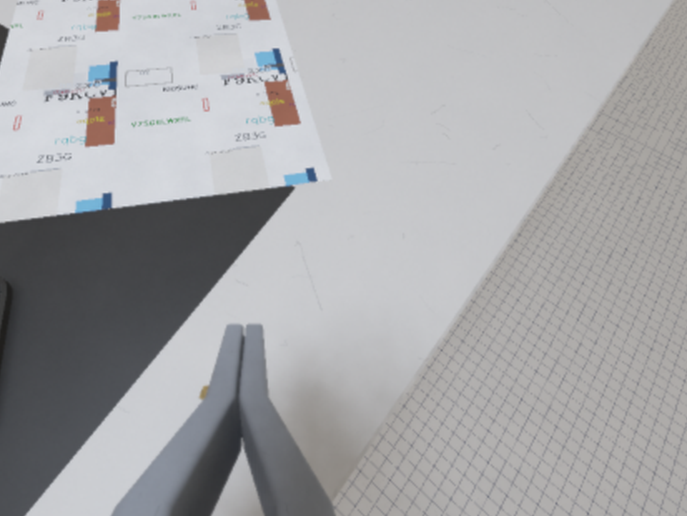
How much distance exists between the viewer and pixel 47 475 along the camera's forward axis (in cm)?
14.7

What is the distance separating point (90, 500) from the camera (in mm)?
148

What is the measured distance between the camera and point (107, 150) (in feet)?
0.72

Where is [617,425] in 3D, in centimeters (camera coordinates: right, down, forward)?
(59.2, 36.1, 102.1)

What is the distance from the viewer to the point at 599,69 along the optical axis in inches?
13.05

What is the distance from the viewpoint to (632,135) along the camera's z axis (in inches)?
59.19

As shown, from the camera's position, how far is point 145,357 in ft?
0.57

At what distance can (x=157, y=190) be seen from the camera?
0.21 m

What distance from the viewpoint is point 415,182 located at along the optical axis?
248mm

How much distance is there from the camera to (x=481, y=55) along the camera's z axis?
319mm

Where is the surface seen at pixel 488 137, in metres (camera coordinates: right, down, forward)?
(0.093, -0.084, 0.277)
